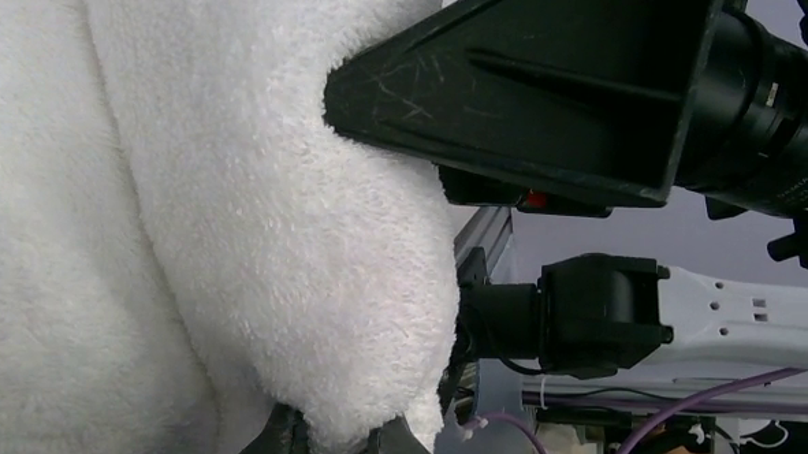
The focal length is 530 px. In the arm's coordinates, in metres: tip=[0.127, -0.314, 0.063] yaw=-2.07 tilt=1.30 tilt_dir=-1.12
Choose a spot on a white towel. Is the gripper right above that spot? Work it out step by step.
White towel: pixel (131, 116)
Where the gripper would land: (204, 384)
Error right in the image ≈ -0.041 m
Error up in the image ≈ 0.070 m
Image right, in the arm's axes = (cos(yaw), sin(yaw)) = (cos(-2.07), sin(-2.07)) = (-0.479, -0.878)
Image up, in the arm's axes = (-sin(yaw), cos(yaw)) = (0.878, -0.479)
Move = error right × image right + error up × image up = -0.041 × (-0.479, -0.878) + 0.070 × (0.878, -0.479) = (0.081, 0.002) m
Target = tip + move = (0.127, -0.314) + (0.081, 0.002) = (0.208, -0.312) m
Length of the move = √(0.081² + 0.002²) = 0.081 m
Lined up (within 0.02 m)? 0.081 ≥ 0.02, so no
